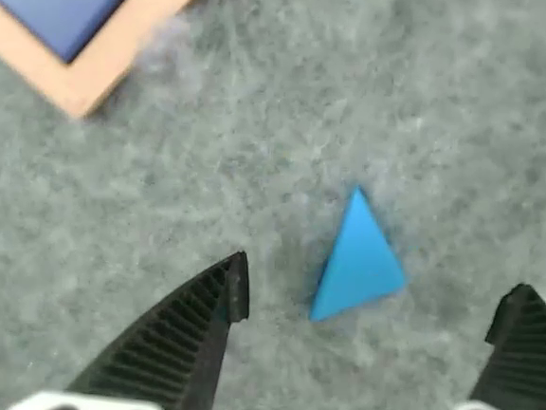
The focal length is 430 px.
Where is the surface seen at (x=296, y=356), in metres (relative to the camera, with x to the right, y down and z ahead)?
(0.008, 0.055, 0.156)

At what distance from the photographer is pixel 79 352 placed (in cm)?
15.2

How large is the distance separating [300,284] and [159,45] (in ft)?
0.276

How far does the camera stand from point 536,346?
90mm

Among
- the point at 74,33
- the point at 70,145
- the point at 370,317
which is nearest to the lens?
the point at 74,33

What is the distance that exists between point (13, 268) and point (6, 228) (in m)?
0.014

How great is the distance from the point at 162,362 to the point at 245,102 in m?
0.068

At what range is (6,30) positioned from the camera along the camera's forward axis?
0.101 m

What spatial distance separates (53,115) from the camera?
0.118m

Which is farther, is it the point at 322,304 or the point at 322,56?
the point at 322,304

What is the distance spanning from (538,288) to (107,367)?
0.137 metres

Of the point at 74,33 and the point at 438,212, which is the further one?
the point at 438,212

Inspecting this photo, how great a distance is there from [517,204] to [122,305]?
131 millimetres

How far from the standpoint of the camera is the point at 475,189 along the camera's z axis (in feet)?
0.428

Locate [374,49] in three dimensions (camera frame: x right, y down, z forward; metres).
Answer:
(0.027, -0.041, 0.113)

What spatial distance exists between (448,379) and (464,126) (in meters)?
0.098

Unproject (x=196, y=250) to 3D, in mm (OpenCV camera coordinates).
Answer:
(-24, 14, 137)

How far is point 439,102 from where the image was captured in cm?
11.9

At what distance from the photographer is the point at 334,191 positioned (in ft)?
0.425

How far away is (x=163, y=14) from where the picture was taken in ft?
0.331

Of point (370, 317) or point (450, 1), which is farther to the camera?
point (370, 317)

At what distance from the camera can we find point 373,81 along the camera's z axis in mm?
116

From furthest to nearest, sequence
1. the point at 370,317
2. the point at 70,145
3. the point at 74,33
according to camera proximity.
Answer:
the point at 370,317 → the point at 70,145 → the point at 74,33
